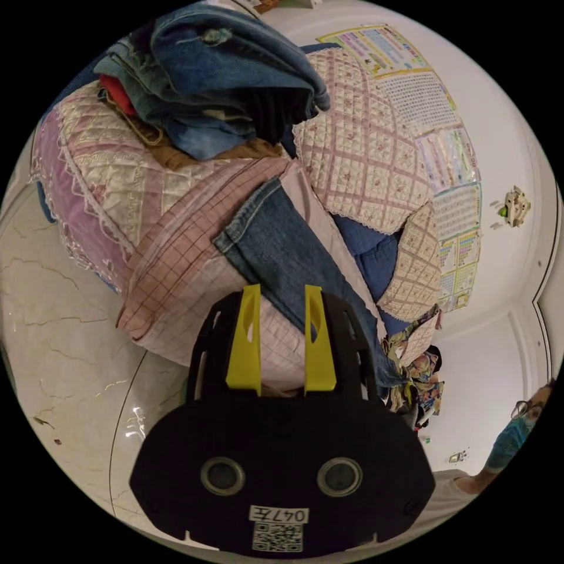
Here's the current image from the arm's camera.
Query: Tell me how far into the scene the spot at (414,227) sits, measured from the camera. [cm] Answer in a sentence.
Result: It's 143.4 centimeters away.
Query: Who's closer to the camera, the spot at (346,249) or the spot at (286,284)? Answer in a sentence.
Result: The spot at (286,284) is closer to the camera.
Query: camera to the spot at (174,158) distance pls
[cm] Tell me briefly.
Result: Depth: 31.2 centimeters.
Query: Given the spot at (156,181) and the spot at (316,190), return the one closer to the camera. Tell me briefly.
Result: Going with the spot at (156,181).
Query: Distance of the spot at (296,190) from the lens, in cm? Tell me briefly.
Result: 84.2 centimeters.
